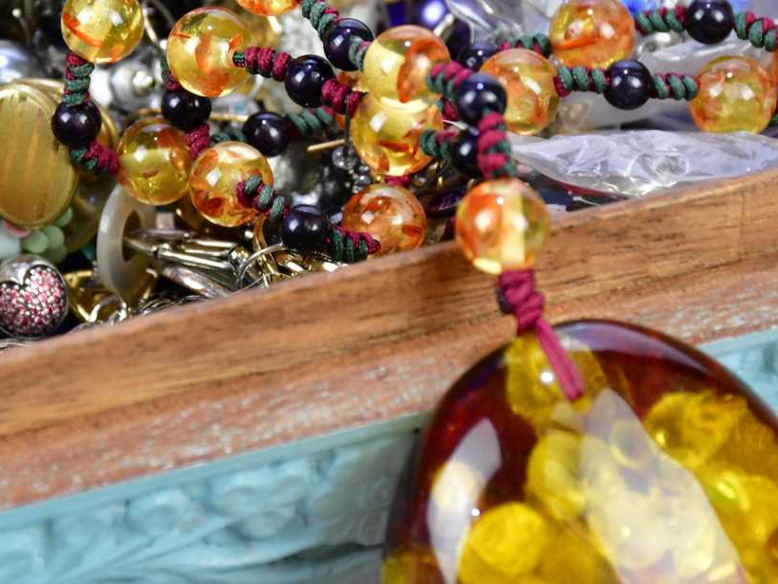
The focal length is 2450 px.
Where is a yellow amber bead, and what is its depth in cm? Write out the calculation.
Location: (502, 224)
Opposite edges: (487, 272), (516, 179)
Span in pixels = √((516 - 487)² + (272 - 179)²) = 97 px
Physical span ≈ 1.0 cm
Distance = focal length · physical span / span in pixels = 2450 · 1.0 / 97 = 25.3 cm
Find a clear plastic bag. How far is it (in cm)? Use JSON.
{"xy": [653, 158], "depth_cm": 30.9}
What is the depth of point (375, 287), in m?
0.269
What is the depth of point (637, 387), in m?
0.261
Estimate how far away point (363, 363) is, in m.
0.274
